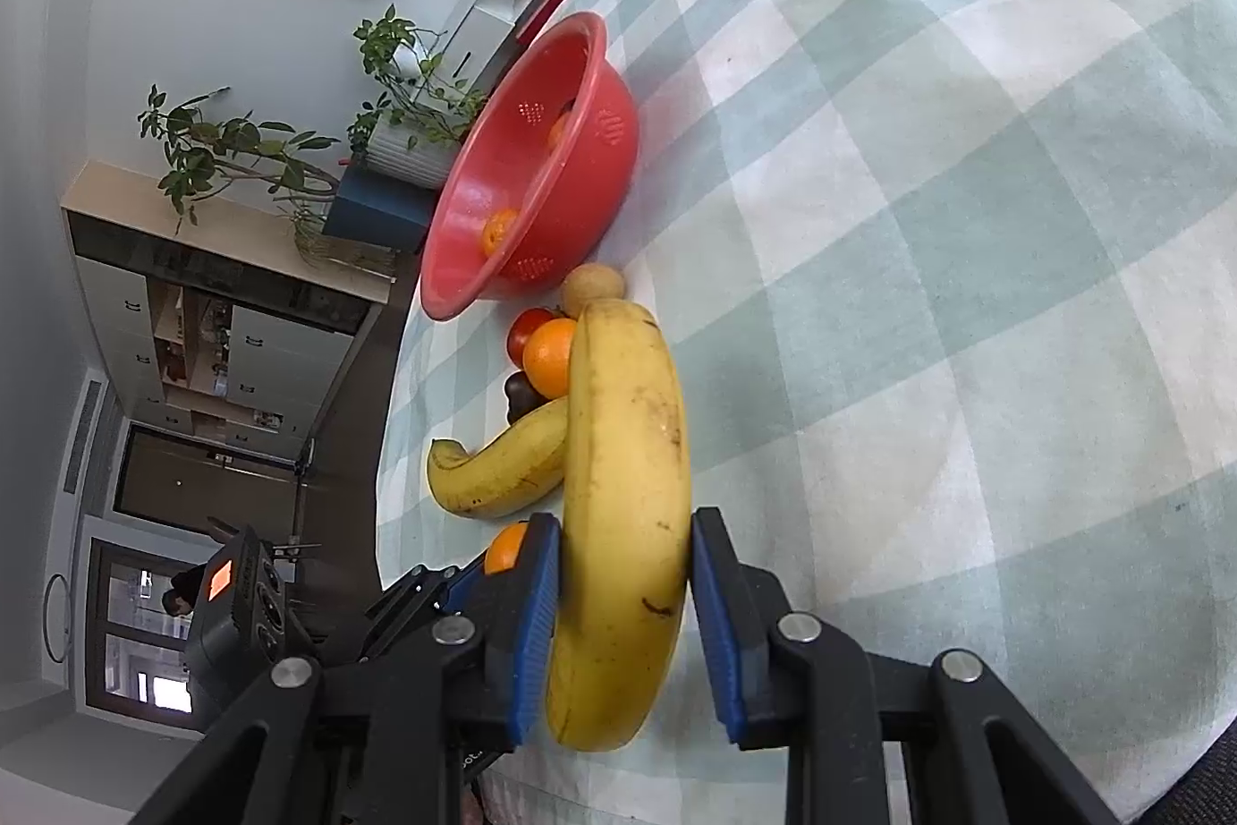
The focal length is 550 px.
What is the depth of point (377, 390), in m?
2.733
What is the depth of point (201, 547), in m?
3.631
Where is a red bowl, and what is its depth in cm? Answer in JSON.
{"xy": [566, 195], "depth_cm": 22.8}
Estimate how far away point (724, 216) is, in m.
0.203
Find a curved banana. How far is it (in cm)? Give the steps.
Position in the image: (626, 462)
Opposite edges: (564, 522), (688, 531)
Apparent span = sqrt((688 - 564)^2 + (531 - 522)^2) = 124 px
Physical span: about 2.6 cm
Depth = focal length * physical span / apparent span = 550 * 2.6 / 124 = 11.5 cm
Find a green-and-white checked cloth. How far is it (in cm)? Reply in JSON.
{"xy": [974, 232], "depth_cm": 12.0}
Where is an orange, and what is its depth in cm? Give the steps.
Position in the image: (546, 352)
Opposite edges: (542, 395), (552, 319)
Apparent span = sqrt((552 - 542)^2 + (395 - 319)^2) = 77 px
Physical span: about 3.3 cm
Depth = focal length * physical span / apparent span = 550 * 3.3 / 77 = 23.6 cm
